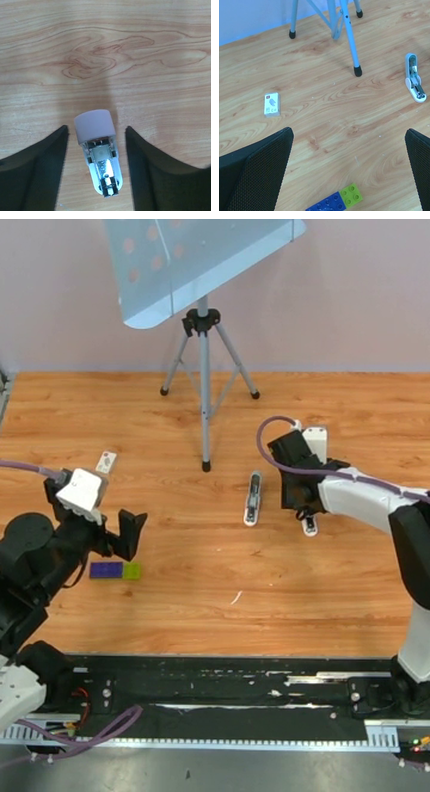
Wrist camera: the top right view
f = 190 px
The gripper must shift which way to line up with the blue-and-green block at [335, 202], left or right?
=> Left.
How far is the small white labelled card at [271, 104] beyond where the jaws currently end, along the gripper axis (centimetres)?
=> 20.0 cm.
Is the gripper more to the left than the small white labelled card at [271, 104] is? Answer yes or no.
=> No.
